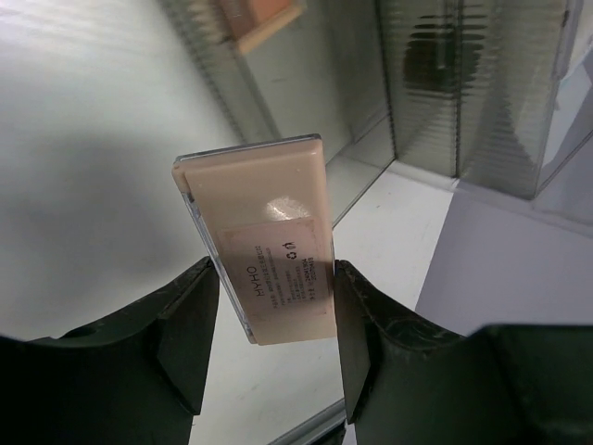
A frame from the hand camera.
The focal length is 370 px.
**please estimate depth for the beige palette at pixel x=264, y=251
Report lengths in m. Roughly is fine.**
approximately 0.13 m

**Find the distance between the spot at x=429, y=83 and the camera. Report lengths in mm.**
approximately 225 mm

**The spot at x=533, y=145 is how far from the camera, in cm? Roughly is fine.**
approximately 20 cm

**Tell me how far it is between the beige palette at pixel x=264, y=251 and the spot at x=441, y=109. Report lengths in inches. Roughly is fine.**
approximately 7 in

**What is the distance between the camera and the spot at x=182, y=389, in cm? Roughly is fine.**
approximately 9 cm

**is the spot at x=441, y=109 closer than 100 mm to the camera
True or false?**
false

